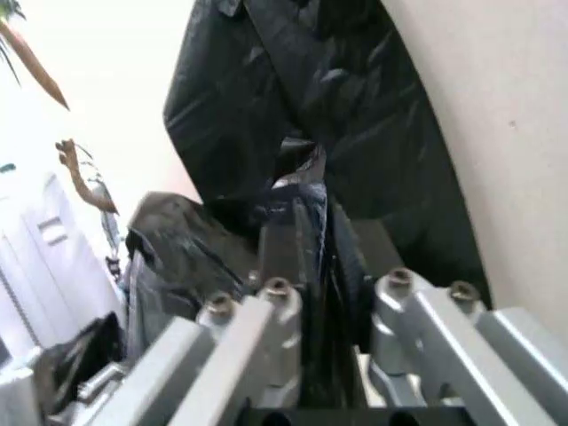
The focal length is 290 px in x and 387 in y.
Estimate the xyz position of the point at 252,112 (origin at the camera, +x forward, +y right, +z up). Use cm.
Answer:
(39.4, -4.0, 10.6)

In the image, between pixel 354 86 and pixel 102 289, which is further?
pixel 102 289

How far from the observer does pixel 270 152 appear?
1.331 ft

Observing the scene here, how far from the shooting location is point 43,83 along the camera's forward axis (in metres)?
1.260

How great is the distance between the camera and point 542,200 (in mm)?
295

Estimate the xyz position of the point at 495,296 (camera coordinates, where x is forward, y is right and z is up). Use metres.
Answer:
(0.344, 0.258, -0.073)

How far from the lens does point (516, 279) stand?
32.6cm

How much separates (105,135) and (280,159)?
49.0cm

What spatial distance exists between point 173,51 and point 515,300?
56.3cm

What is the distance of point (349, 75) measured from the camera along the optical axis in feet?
1.065

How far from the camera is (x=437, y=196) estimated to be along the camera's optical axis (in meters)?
0.302

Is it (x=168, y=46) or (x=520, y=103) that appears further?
(x=168, y=46)

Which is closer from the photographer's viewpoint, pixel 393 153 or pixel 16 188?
pixel 393 153

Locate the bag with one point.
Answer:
(311, 214)

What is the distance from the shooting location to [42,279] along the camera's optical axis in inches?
43.62

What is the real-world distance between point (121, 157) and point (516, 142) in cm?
71.5

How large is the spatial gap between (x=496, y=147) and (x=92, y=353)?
1.128 meters

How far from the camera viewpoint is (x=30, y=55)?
124.1 centimetres
